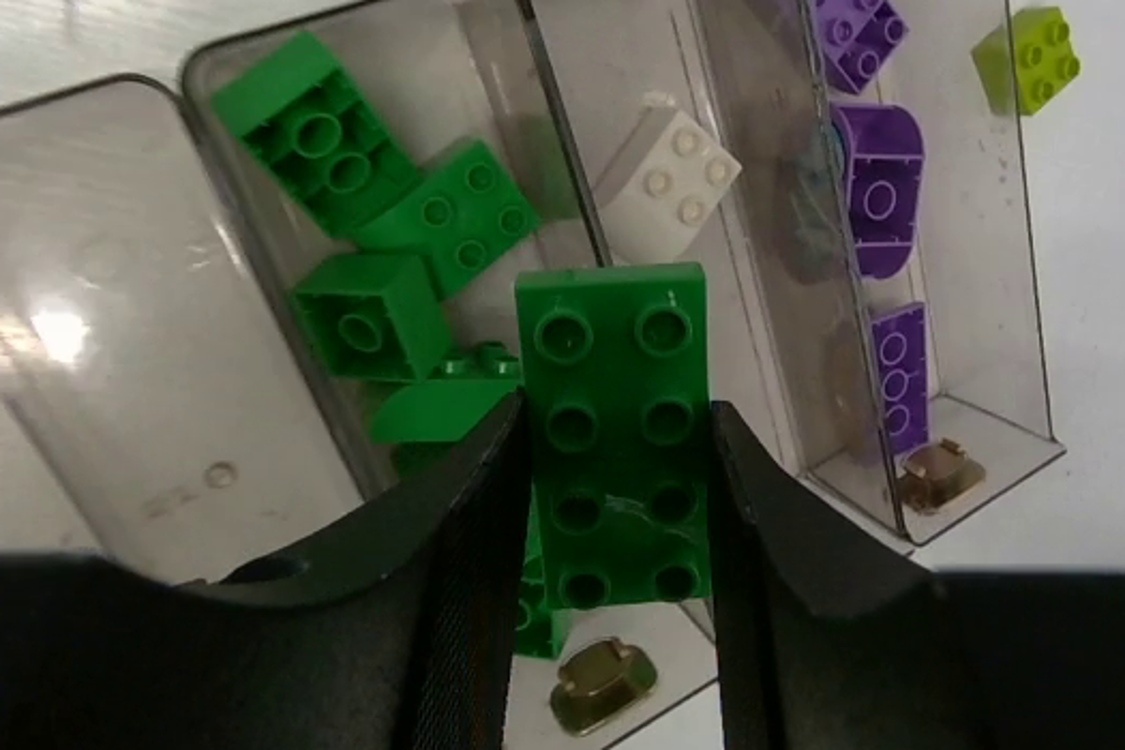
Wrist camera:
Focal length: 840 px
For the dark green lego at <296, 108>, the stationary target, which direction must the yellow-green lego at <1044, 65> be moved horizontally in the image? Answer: left
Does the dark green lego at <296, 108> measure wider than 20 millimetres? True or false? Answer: True
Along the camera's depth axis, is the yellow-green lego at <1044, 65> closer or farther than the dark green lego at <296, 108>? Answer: farther
